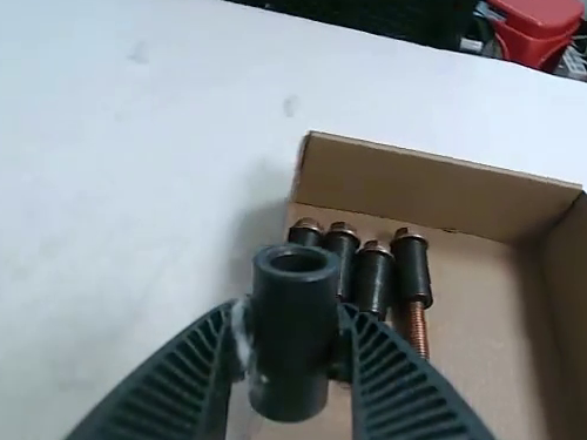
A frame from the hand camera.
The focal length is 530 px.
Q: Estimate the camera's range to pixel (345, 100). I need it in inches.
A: 15.4 inches.
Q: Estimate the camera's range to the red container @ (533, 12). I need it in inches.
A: 51.4 inches.
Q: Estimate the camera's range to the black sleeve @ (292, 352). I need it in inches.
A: 4.7 inches.
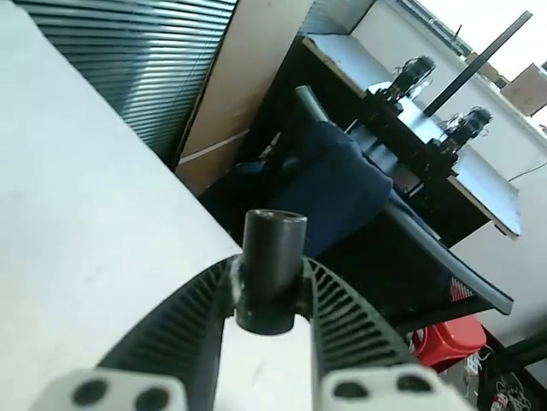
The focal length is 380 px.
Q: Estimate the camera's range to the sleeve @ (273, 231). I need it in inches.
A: 4.7 inches.
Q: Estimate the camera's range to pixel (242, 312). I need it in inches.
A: 5.0 inches.
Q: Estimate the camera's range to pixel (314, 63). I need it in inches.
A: 66.8 inches.
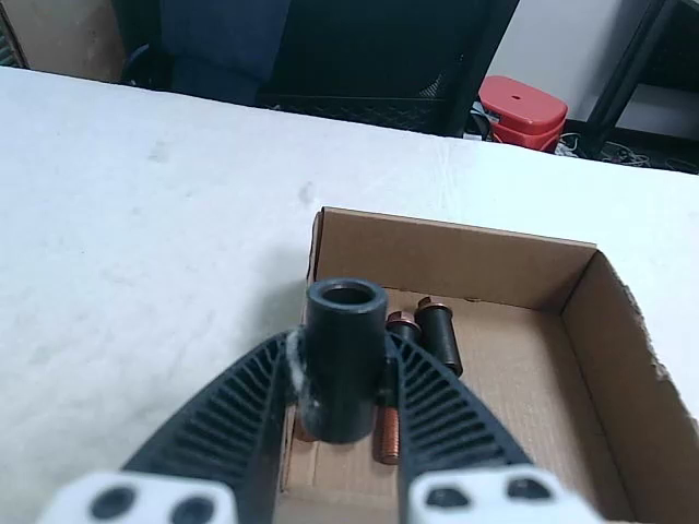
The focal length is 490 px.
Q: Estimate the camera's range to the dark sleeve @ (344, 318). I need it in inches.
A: 4.4 inches.
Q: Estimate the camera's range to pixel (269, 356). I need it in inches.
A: 4.7 inches.
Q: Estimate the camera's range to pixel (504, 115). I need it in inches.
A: 53.9 inches.
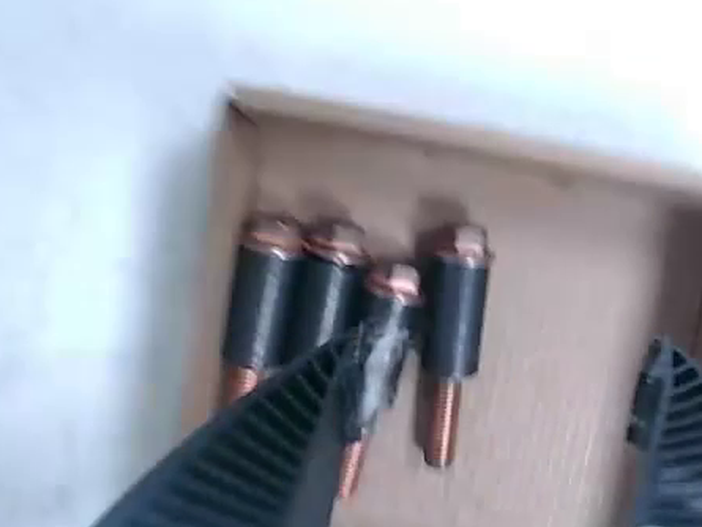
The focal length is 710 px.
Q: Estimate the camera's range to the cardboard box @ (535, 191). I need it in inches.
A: 8.9 inches.
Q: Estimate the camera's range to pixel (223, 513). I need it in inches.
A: 3.6 inches.
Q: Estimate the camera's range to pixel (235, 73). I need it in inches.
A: 8.8 inches.
